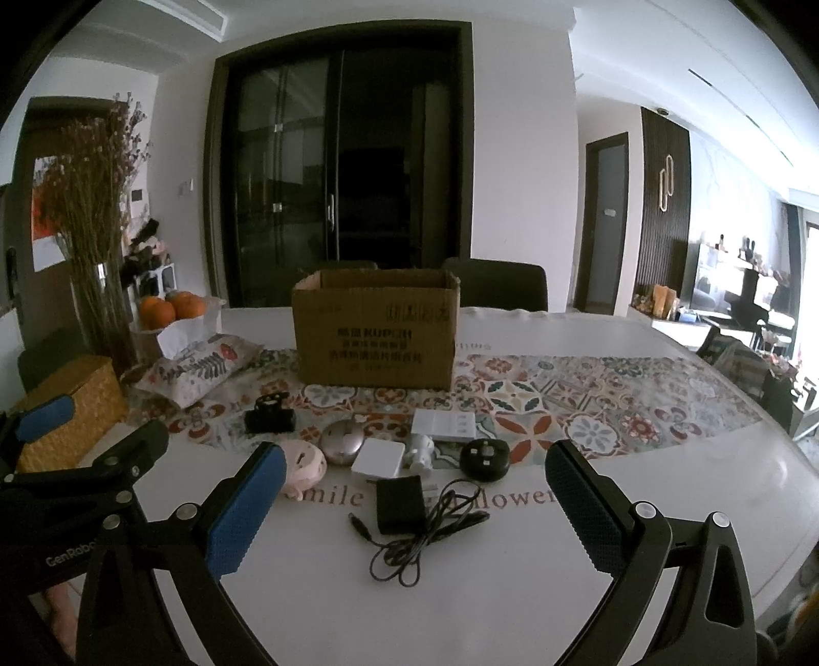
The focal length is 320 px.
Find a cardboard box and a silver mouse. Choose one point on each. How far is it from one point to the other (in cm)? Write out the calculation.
Cardboard box: at (365, 327), depth ≈ 42.3 cm
Silver mouse: at (342, 438), depth ≈ 31.9 cm
Difference in the image plane ≈ 12.5 cm
Depth difference = 42.3 − 31.9 = 10.4 cm
Distance = √(difference in the image plane² + depth difference²) = √(12.5² + 10.4²) = 16.3 cm
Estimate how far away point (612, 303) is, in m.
2.77
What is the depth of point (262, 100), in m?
1.27
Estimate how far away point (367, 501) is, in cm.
27.7
